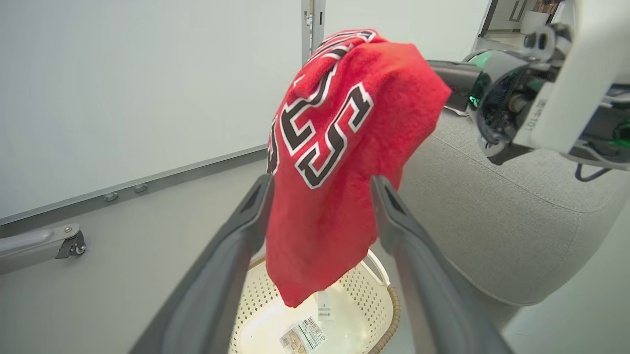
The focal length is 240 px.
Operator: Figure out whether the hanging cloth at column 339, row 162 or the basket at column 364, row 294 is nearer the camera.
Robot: the hanging cloth
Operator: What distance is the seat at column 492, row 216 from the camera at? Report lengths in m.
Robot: 0.431 metres
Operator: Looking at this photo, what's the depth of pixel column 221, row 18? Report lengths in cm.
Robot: 63.5 centimetres
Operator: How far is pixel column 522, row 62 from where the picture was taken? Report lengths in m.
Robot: 0.132 metres
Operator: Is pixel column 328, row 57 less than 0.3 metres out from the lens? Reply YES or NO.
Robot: YES
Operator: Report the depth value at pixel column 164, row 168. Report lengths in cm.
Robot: 77.9 centimetres
